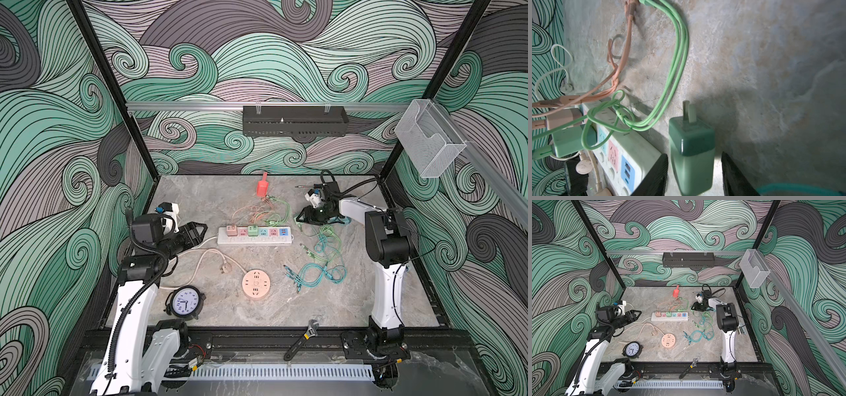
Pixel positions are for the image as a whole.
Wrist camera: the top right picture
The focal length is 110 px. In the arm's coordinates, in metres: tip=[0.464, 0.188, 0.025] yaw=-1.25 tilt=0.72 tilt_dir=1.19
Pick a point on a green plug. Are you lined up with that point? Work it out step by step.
Green plug: at (691, 149)
Where the gripper would land if lowered vertically: (692, 159)
Offset right in the image ≈ 0.009 m
Offset up in the image ≈ 0.016 m
Image right, in the arm's axes = (cos(yaw), sin(yaw)) = (cos(-1.25), sin(-1.25)) = (0.315, -0.949)
Image up, in the arm's axes = (-sin(yaw), cos(yaw)) = (0.949, 0.315)
Move = offset right × image right + offset up × image up = 0.009 × (0.315, -0.949) + 0.016 × (0.949, 0.315) = (0.018, -0.004) m
Target = tip + move = (0.464, 0.188) + (0.018, -0.004) = (0.482, 0.184) m
Length of the move = √(0.018² + (-0.004)²) = 0.018 m
Lined up (within 0.02 m)? 0.018 < 0.02, so yes
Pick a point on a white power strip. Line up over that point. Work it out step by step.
White power strip: at (627, 146)
Where the gripper would land if lowered vertically: (692, 159)
Offset right in the image ≈ -0.098 m
Offset up in the image ≈ -0.012 m, ignoring height (the point only appears above the landing spot because of the viewpoint)
Image right, in the arm's axes = (cos(yaw), sin(yaw)) = (cos(-1.25), sin(-1.25)) = (0.315, -0.949)
Image up, in the arm's axes = (-sin(yaw), cos(yaw)) = (0.949, 0.315)
Move = offset right × image right + offset up × image up = -0.098 × (0.315, -0.949) + (-0.012) × (0.949, 0.315) = (-0.042, 0.089) m
Target = tip + move = (0.464, 0.188) + (-0.042, 0.089) = (0.422, 0.277) m
Length of the move = √((-0.042)² + 0.089²) = 0.098 m
Lined up before moving (within 0.02 m)? 0.098 ≥ 0.02, so no
